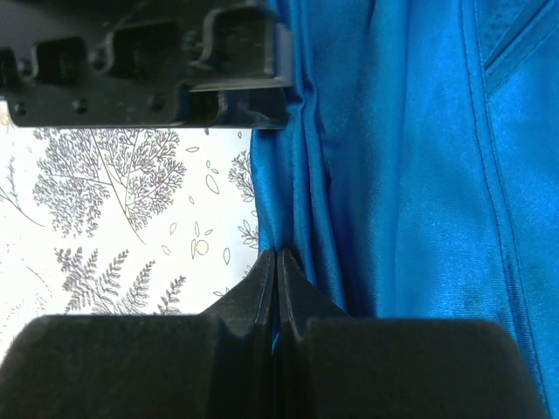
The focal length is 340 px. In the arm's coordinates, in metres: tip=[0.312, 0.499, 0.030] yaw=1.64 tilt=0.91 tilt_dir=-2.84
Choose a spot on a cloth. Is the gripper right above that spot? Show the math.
Cloth: pixel (408, 179)
Spot straight below the gripper: (282, 255)
Gap right in the picture ≈ 0.053 m
Gap up in the picture ≈ 0.033 m
Picture right, in the arm's axes = (cos(yaw), sin(yaw)) = (cos(1.64), sin(1.64)) = (-0.069, 0.998)
Picture up, in the arm's axes = (-sin(yaw), cos(yaw)) = (-0.998, -0.069)
Move = gap right × picture right + gap up × picture up = 0.053 × (-0.069, 0.998) + 0.033 × (-0.998, -0.069) = (-0.037, 0.051) m
New position = tip + move = (0.312, 0.499) + (-0.037, 0.051) = (0.275, 0.550) m
Length of the move = √((-0.037)² + 0.051²) = 0.063 m
Lined up (within 0.02 m)? 0.063 ≥ 0.02, so no
